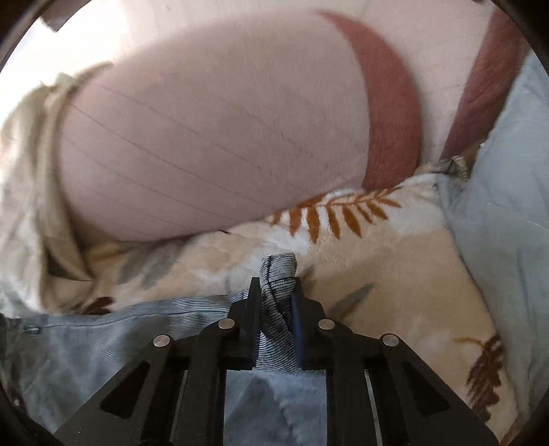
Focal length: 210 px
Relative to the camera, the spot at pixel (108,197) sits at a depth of 165 millimeters.
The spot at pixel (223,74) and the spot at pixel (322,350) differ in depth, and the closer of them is the spot at pixel (322,350).
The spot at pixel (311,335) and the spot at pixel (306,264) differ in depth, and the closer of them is the spot at pixel (311,335).
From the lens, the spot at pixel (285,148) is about 168 millimeters away.
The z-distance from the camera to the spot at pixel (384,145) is 173 millimeters.
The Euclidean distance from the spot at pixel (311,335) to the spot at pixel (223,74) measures 189 millimeters.
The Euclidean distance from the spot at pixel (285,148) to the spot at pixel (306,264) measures 100 millimeters.
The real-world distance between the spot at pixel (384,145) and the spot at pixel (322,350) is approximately 188 millimeters.
